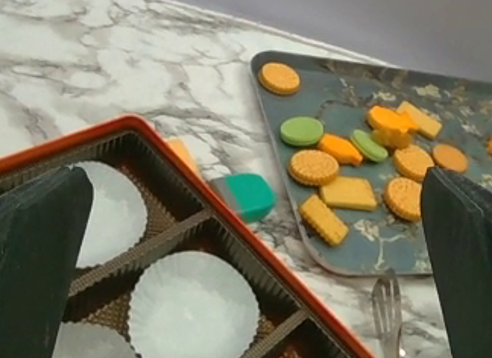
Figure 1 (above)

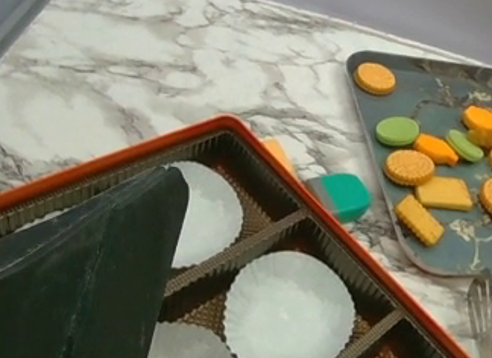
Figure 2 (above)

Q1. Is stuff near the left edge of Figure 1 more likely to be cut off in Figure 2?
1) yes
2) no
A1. 2)

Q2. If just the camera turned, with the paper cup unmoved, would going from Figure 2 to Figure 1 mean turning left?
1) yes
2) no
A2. 2)

